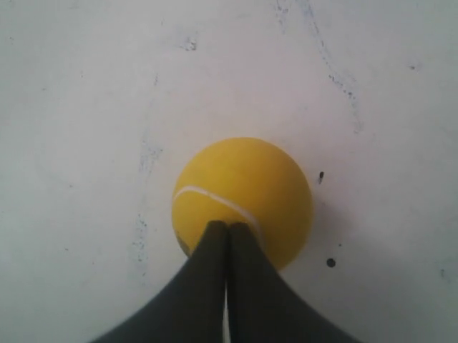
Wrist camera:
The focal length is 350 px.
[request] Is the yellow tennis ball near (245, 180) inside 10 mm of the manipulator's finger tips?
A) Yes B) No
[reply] B)
